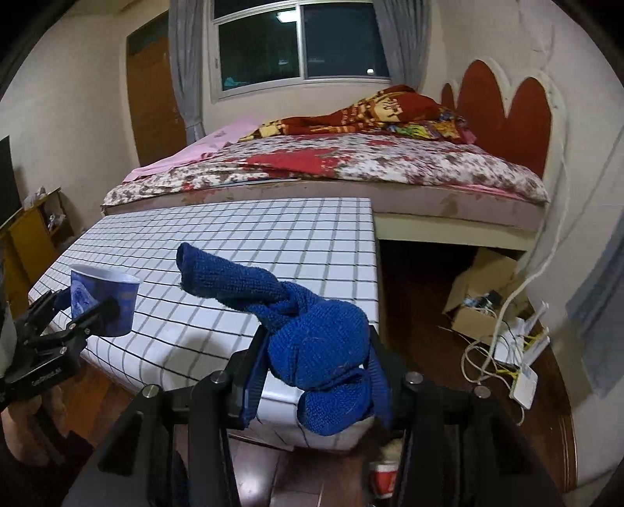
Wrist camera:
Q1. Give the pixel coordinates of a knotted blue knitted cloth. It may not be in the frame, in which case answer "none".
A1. (312, 343)

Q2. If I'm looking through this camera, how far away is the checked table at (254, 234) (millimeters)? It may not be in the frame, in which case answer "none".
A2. The camera sees the checked table at (254, 234) at a depth of 494mm.

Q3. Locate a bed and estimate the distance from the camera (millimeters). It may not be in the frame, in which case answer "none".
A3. (351, 168), 632mm

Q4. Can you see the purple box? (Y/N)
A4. N.

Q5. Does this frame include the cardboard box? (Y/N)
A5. Y.

